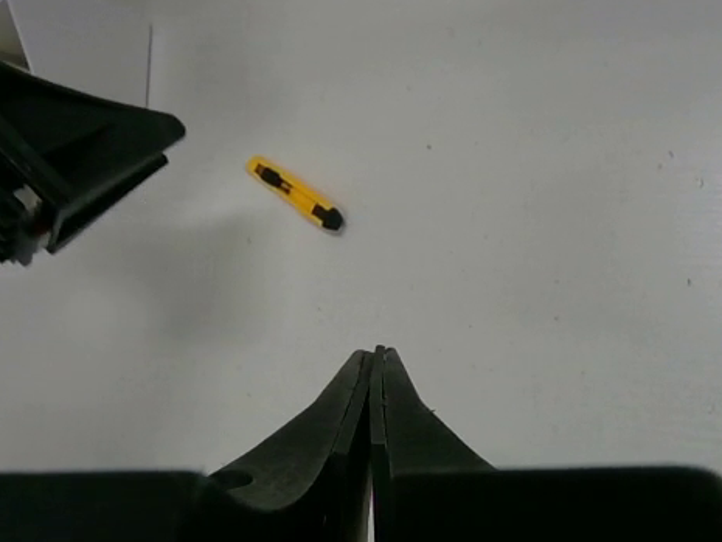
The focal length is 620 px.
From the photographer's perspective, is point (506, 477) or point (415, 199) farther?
point (415, 199)

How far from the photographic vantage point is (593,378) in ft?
0.887

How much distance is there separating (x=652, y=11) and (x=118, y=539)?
321 millimetres

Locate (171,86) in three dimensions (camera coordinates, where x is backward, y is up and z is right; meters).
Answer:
(-0.501, 0.148, -0.151)

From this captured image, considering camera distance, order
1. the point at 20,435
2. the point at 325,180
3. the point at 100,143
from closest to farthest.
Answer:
the point at 100,143
the point at 325,180
the point at 20,435

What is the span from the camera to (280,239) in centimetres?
40.1

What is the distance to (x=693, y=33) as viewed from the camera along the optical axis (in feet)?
0.884

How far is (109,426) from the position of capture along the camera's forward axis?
47.7 cm

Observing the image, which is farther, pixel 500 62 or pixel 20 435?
pixel 20 435

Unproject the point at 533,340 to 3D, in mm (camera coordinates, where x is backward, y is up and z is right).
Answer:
(-290, -34, 83)

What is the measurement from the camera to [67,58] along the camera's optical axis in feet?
1.492

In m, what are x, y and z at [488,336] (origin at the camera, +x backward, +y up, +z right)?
(-0.305, -0.033, 0.064)

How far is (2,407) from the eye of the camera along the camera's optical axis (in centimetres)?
57.8

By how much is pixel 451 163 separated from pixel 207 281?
199 mm

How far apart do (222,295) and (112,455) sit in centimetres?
15.9

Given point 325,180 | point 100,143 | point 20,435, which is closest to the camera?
point 100,143

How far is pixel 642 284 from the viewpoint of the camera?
26.5 cm

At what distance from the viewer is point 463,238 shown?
32.2 cm

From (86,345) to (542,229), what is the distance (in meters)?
0.389

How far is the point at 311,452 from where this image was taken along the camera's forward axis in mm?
85

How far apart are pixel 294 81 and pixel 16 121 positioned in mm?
187

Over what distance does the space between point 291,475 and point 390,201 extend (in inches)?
11.31

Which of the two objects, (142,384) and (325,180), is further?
(142,384)
